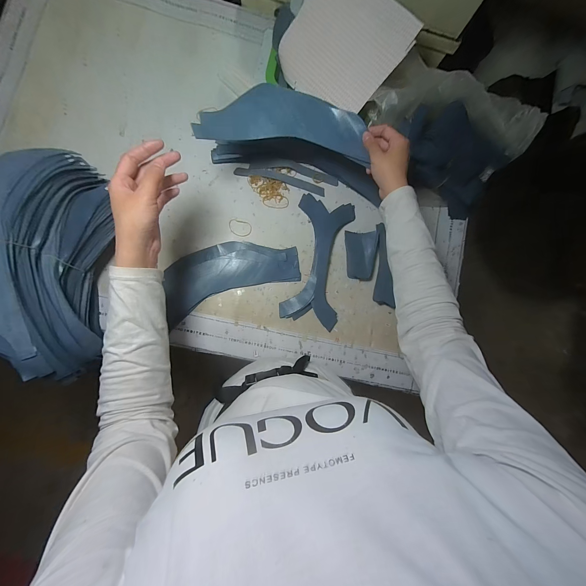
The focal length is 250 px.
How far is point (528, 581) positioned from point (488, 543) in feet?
0.06

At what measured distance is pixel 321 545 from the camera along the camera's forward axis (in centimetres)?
14.0

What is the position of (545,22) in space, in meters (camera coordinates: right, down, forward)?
(0.785, -0.842, 0.780)

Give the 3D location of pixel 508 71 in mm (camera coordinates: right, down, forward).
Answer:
(767, -789, 893)

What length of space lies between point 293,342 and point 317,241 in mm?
208

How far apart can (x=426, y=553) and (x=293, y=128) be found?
497 millimetres

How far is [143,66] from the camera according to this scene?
1.647ft

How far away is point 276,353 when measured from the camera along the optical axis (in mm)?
487

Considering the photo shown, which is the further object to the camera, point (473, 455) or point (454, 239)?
point (454, 239)

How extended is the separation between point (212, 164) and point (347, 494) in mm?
558

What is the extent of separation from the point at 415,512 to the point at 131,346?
310 mm

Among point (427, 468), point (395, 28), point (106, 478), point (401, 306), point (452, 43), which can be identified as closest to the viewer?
point (427, 468)

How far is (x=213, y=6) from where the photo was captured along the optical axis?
53.0 centimetres

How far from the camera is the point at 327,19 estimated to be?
45.1cm

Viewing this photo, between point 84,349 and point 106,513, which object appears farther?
point 84,349

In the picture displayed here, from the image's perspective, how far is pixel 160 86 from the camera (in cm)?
50.5

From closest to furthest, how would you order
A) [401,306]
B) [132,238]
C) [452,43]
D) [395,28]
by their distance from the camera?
1. [132,238]
2. [401,306]
3. [395,28]
4. [452,43]

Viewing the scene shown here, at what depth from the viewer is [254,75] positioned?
1.732ft

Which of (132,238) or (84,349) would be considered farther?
(84,349)

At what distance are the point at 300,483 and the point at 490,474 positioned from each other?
13.2cm

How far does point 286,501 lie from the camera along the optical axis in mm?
164

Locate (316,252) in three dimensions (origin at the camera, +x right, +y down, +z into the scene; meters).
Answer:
(0.047, -0.082, 0.505)

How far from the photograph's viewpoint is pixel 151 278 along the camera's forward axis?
0.992ft
